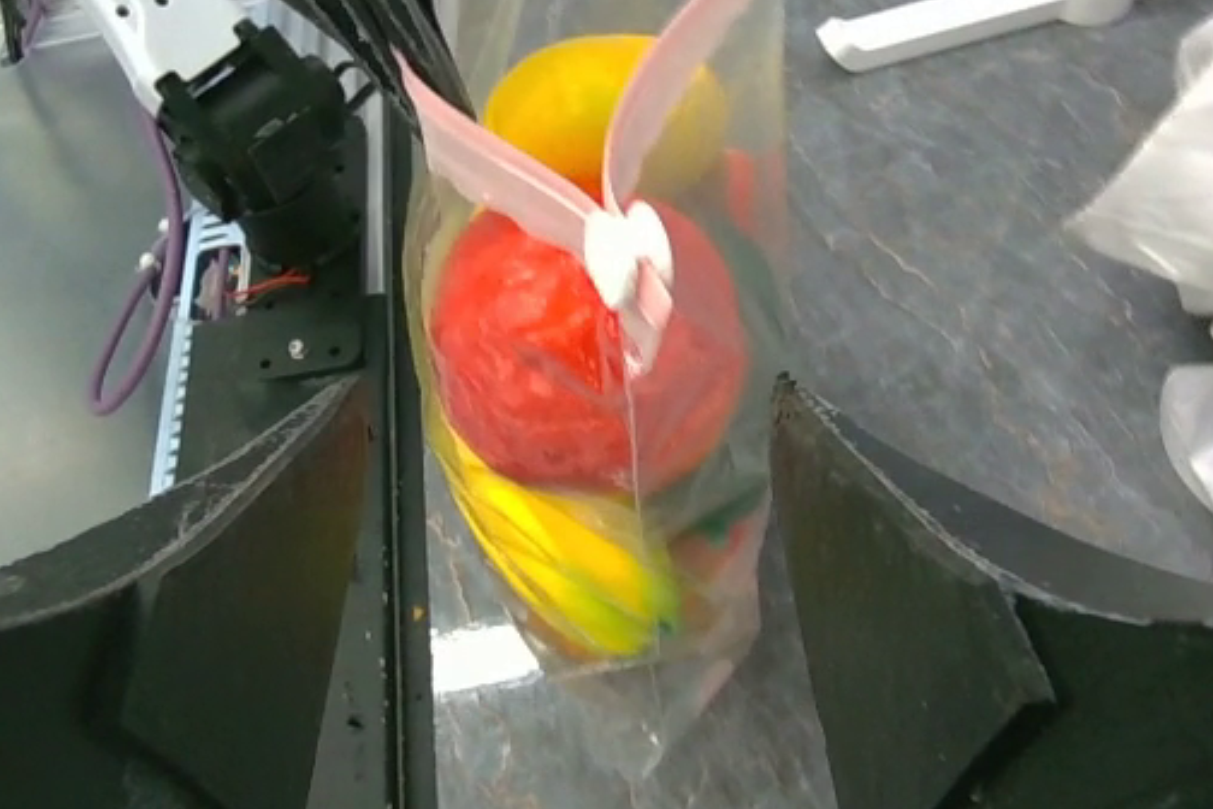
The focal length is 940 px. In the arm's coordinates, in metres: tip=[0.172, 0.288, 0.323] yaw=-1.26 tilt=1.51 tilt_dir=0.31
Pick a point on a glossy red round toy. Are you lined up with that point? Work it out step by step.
Glossy red round toy: at (523, 333)
Spot straight below the gripper: (654, 771)
Offset right in the picture ≈ -0.015 m
Offset up in the picture ≈ 0.044 m
Picture right, in the arm's axes = (cos(yaw), sin(yaw)) = (cos(-1.26), sin(-1.26)) = (0.306, -0.952)
Picture up, in the arm's axes = (-sin(yaw), cos(yaw)) = (0.952, 0.306)
Move = offset right · picture right + offset up · picture up = -0.015 · (0.306, -0.952) + 0.044 · (0.952, 0.306) = (0.037, 0.028) m
Goal = tip + move = (0.172, 0.288) + (0.037, 0.028) = (0.209, 0.316) m
Distance to move = √(0.037² + 0.028²) = 0.046 m
Lined up (within 0.02 m)? 0.046 ≥ 0.02, so no
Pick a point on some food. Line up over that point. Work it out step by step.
Food: at (549, 109)
Spot straight below the gripper: (654, 771)
Offset right in the picture ≈ -0.009 m
Offset up in the picture ≈ 0.107 m
Picture right, in the arm's axes = (cos(yaw), sin(yaw)) = (cos(-1.26), sin(-1.26)) = (0.306, -0.952)
Picture up, in the arm's axes = (-sin(yaw), cos(yaw)) = (0.952, 0.306)
Move = offset right · picture right + offset up · picture up = -0.009 · (0.306, -0.952) + 0.107 · (0.952, 0.306) = (0.099, 0.041) m
Goal = tip + move = (0.172, 0.288) + (0.099, 0.041) = (0.271, 0.329) m
Distance to move = √(0.099² + 0.041²) = 0.107 m
Lined up to begin with (within 0.02 m)? 0.107 ≥ 0.02, so no
